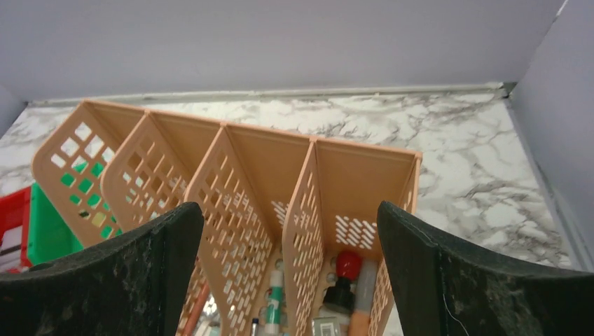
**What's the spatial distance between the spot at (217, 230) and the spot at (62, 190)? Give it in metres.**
0.159m

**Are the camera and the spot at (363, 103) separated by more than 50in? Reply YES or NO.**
NO

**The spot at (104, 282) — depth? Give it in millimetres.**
76mm

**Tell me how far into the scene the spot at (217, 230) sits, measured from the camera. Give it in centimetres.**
27.6cm

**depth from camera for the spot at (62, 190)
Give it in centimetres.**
29.1cm

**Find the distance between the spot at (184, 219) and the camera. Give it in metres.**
0.127m

